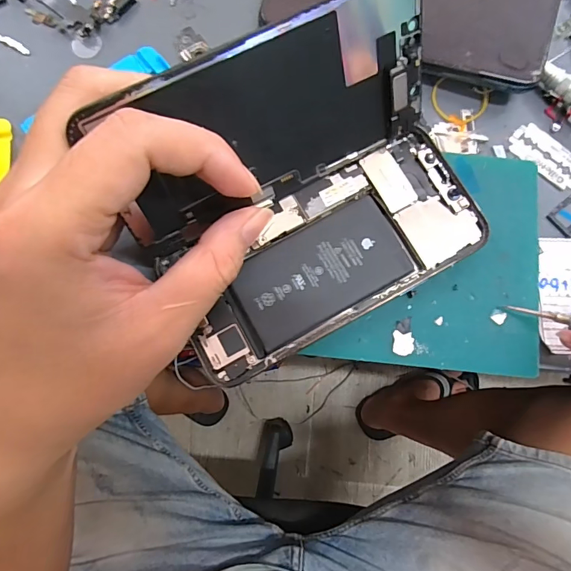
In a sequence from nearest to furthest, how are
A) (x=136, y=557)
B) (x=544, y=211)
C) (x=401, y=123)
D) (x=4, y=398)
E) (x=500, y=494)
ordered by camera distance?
(x=4, y=398) < (x=401, y=123) < (x=544, y=211) < (x=136, y=557) < (x=500, y=494)

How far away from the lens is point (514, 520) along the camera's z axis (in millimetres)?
401

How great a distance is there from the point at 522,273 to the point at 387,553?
35.6cm

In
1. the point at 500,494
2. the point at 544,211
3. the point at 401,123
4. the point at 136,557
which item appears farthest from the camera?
the point at 500,494

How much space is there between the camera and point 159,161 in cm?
13.3

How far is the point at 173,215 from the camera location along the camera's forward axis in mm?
176

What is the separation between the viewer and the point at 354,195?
0.194m

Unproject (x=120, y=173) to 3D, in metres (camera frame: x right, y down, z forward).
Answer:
(-0.051, -0.035, 0.124)

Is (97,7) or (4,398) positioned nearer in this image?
(4,398)

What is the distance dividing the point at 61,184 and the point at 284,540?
1.505 feet

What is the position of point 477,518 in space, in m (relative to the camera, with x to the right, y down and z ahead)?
(0.192, 0.233, 0.415)

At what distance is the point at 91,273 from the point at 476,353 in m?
0.165

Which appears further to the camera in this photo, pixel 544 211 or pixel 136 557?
pixel 136 557

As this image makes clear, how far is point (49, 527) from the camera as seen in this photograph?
213 mm

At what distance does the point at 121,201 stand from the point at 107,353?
0.174 ft

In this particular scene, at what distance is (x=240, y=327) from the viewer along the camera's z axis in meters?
0.181

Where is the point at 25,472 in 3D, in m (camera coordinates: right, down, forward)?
(-0.102, 0.073, 0.160)

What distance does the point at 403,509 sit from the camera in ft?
1.478

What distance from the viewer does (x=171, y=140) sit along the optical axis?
0.435 ft

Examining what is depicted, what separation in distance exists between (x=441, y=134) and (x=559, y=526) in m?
0.387

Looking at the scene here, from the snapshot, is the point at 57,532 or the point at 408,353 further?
the point at 57,532

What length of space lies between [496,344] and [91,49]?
265 millimetres

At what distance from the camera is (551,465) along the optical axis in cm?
41.5
